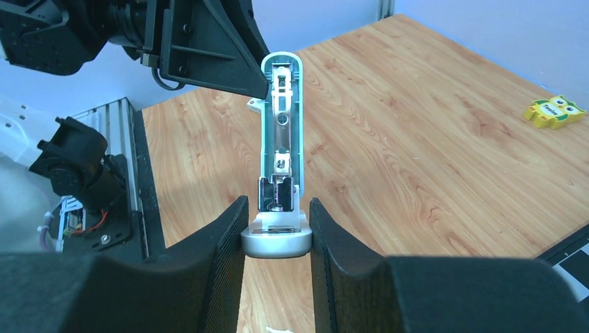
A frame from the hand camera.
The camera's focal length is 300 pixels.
Between the spot at (332, 69) and the spot at (173, 258), the one that lies farther from the camera is the spot at (332, 69).
Of the spot at (97, 36) and the spot at (312, 235), nearest the camera position is the spot at (312, 235).
The straight-line distance between the spot at (130, 137) and the spot at (332, 69) is 18 inches.
Of the spot at (249, 19) and the spot at (123, 164), the more remote from the camera is the spot at (123, 164).
